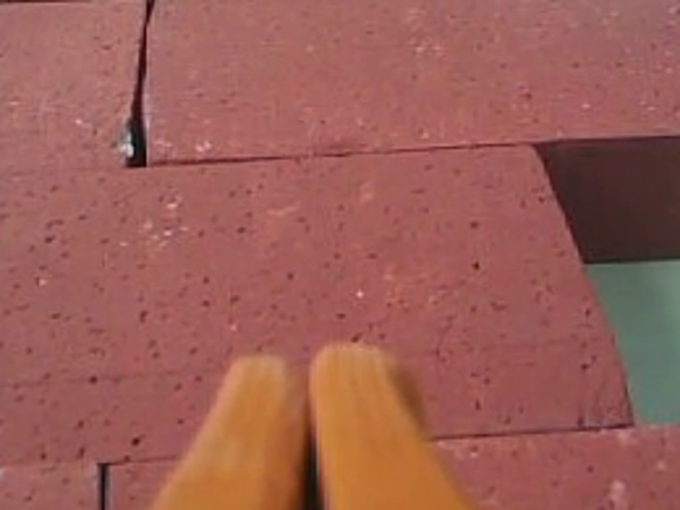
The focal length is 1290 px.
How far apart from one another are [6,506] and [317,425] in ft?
0.668

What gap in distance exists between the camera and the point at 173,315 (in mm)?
339

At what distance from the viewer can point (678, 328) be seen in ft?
1.342

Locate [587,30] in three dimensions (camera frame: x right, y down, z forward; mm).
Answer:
(89, -81, 459)

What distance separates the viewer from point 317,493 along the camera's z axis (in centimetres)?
9.8

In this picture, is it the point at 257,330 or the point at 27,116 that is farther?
the point at 27,116

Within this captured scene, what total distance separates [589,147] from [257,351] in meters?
0.138

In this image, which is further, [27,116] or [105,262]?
[27,116]

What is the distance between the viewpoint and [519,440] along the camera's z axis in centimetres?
30.3

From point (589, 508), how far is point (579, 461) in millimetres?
12

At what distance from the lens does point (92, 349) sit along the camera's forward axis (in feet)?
1.082

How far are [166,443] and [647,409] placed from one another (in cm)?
15.1

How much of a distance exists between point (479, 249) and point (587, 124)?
77 mm

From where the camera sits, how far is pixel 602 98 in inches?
16.64

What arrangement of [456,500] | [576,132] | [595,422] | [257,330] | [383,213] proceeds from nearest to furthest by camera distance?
[456,500]
[595,422]
[257,330]
[383,213]
[576,132]

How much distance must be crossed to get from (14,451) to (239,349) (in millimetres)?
60

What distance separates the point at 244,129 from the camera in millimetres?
412

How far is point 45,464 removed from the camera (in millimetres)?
300

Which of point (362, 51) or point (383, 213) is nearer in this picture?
point (383, 213)

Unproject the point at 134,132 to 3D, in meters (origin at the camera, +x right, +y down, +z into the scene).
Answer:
(-0.066, -0.040, 0.414)

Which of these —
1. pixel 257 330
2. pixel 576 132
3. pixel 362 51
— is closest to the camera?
pixel 257 330

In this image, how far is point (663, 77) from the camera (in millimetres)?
432

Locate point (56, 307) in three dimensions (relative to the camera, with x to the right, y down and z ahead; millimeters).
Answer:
(-75, 14, 342)
